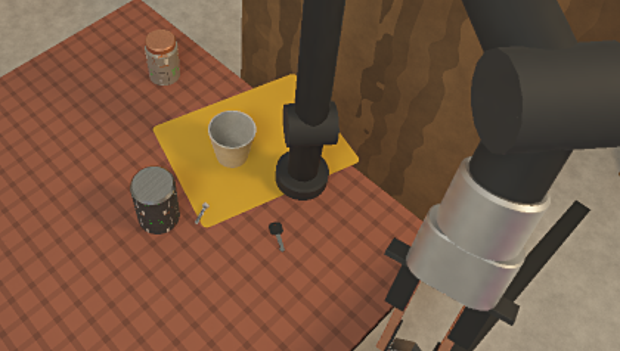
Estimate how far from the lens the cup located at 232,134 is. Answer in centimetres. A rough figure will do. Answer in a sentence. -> The cup located at 232,134 has a depth from the camera of 113cm.
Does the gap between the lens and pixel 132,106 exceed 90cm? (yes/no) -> Yes
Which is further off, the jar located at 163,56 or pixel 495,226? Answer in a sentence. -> Of the jar located at 163,56 and pixel 495,226, the one sitting further away is the jar located at 163,56.
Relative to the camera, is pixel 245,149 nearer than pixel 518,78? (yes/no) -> No
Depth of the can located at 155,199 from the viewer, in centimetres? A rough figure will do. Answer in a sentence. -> The can located at 155,199 sits 94cm from the camera.
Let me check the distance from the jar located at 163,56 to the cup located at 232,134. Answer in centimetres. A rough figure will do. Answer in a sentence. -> Measured point to point, the jar located at 163,56 and the cup located at 232,134 are 21cm apart.
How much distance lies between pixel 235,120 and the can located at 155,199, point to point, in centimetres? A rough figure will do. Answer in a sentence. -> The real-world distance between pixel 235,120 and the can located at 155,199 is approximately 24cm.
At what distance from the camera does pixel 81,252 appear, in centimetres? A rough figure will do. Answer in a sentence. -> From the lens, pixel 81,252 is about 99cm away.
